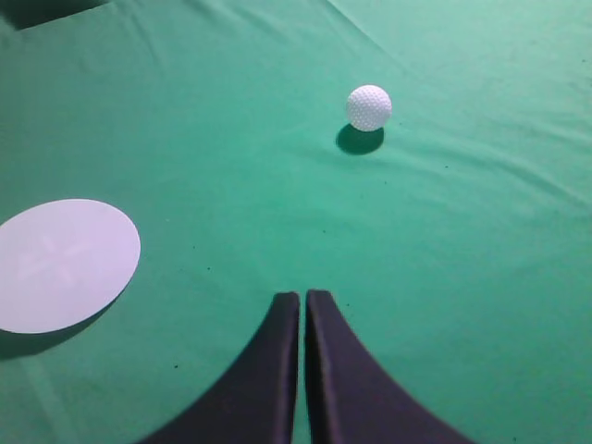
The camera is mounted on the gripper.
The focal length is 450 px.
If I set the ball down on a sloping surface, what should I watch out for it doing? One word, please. Rolling
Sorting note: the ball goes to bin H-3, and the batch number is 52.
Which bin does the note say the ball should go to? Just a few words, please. Bin H-3
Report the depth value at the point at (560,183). 14.0 inches or so.
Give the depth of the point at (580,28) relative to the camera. Maybe 19.1 inches.
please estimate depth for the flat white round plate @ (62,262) 13.5 inches from the camera.
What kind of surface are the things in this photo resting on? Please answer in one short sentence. They are resting on a smooth, slightly wrinkled green cloth.
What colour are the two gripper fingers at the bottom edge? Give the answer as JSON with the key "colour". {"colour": "black"}
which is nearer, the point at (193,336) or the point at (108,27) The point at (193,336) sits closer.
